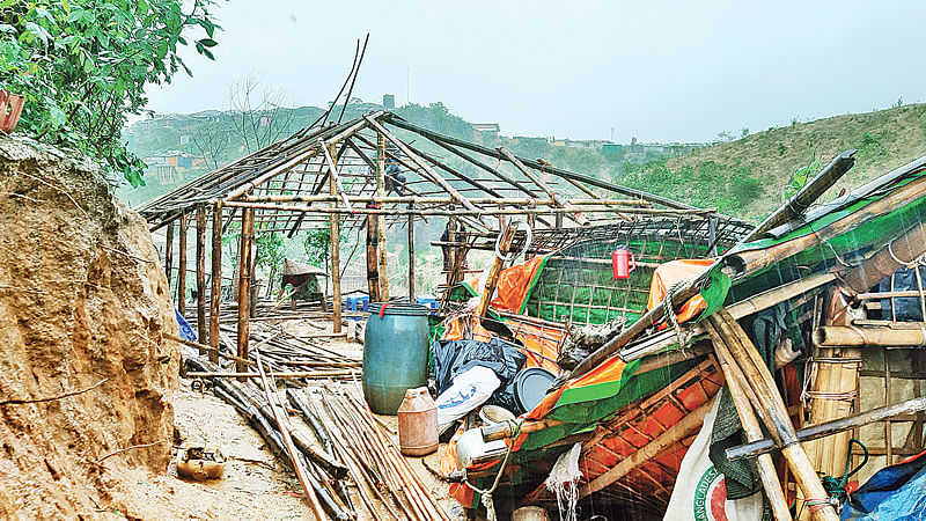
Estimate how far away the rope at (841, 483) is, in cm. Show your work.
Edge pixels: (866, 446), (830, 499)
Physical size ≈ 25.9 cm
Size in pixels = √((866 - 830)² + (499 - 446)²) = 64 px
Focal length ≈ 550 px
Distance = focal length × physical size / size in pixels = 550 × 25.9 / 64 = 222.6 cm
